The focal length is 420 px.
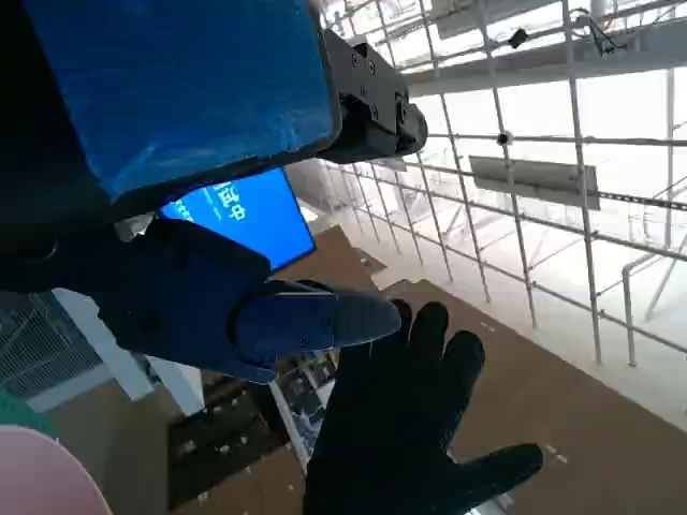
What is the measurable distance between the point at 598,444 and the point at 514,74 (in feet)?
7.380

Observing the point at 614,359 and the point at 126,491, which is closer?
the point at 126,491

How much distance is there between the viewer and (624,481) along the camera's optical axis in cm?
195.5

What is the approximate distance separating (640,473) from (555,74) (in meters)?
2.171

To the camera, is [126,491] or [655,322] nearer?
[126,491]

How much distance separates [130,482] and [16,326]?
124.9cm

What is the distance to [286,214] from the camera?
1251 mm

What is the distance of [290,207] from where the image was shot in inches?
49.26

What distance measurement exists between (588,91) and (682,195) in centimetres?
81.1

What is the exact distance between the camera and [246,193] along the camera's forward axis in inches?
46.34

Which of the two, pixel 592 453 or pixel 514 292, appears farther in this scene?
pixel 514 292

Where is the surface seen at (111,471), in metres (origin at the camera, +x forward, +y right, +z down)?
(1.935, -1.073, 0.983)

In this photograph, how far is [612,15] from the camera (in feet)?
6.932

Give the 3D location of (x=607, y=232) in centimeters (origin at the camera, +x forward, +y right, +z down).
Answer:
(290.1, 184.1, -19.3)

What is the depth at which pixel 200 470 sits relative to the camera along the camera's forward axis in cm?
246.1

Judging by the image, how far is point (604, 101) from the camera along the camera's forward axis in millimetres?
2499

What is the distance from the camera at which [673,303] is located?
8.929 ft
